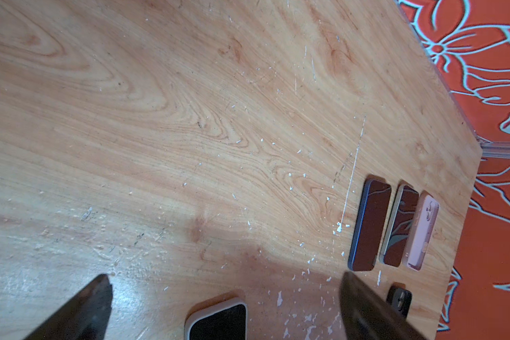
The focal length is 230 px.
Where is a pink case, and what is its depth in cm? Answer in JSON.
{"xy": [428, 204], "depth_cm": 49.7}
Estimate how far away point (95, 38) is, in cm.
18.5
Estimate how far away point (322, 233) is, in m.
0.34
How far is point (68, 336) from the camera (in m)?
0.07
